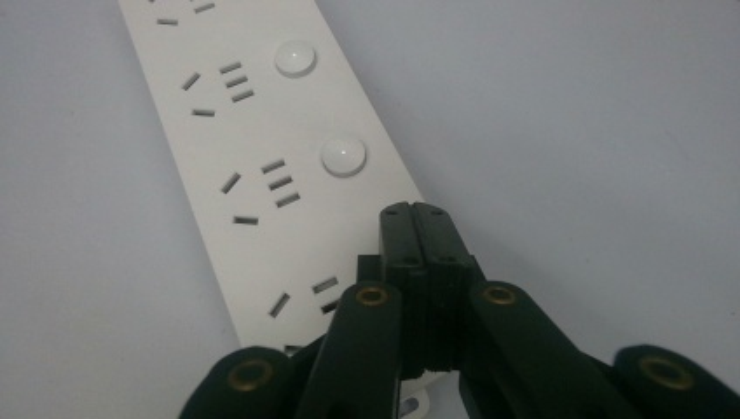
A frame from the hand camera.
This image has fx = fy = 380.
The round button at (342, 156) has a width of 14 millimeters.
